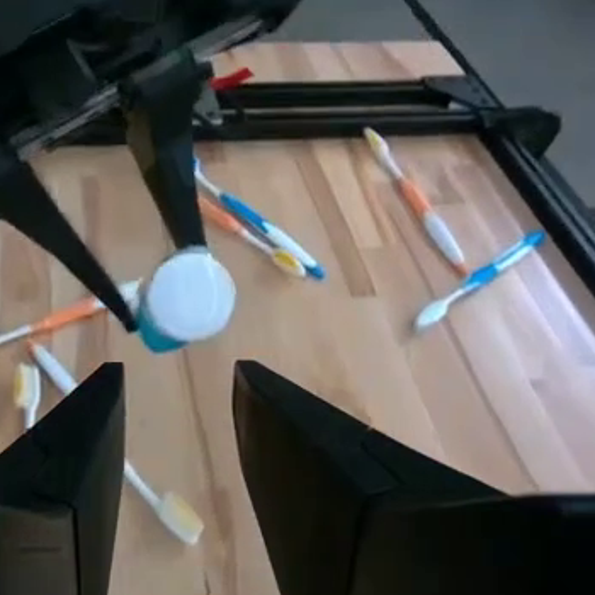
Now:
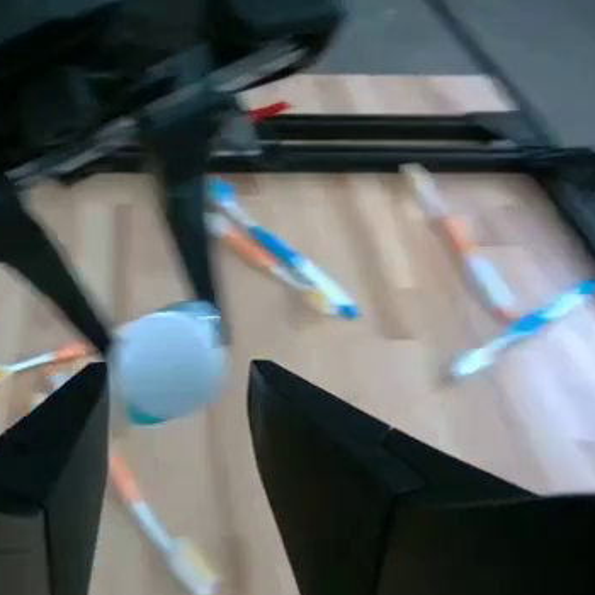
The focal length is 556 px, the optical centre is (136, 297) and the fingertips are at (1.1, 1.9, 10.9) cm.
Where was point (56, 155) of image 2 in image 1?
[52, 122]
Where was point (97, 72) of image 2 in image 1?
[89, 44]
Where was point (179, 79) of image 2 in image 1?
[160, 49]
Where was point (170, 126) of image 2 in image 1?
[159, 92]
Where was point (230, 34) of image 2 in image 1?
[207, 8]
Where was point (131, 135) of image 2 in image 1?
[113, 102]
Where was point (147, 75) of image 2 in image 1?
[131, 46]
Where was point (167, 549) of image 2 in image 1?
[156, 504]
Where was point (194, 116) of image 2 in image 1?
[183, 82]
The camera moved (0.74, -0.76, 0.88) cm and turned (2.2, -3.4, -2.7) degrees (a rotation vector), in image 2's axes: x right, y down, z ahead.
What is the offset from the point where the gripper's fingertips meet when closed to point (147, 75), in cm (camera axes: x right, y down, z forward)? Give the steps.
Same point in image 1: (131, 46)
Lens distortion: small, but the point shifts too little to triangulate reliably
Depth ≈ 17.8 cm
Right of the camera = (x − centre x) × depth / focal length = (147 − 136) × 17.8 / 556 = 0.4 cm
Down from the camera = (y − centre y) × depth / focal length = (75 − 297) × 17.8 / 556 = -7.1 cm
Offset = (right, down, depth) − fingertips = (0.4, -7.1, 17.8) − (1.1, 1.9, 10.9) = (-0.7, -9.0, 6.9) cm
Between the fingers? no
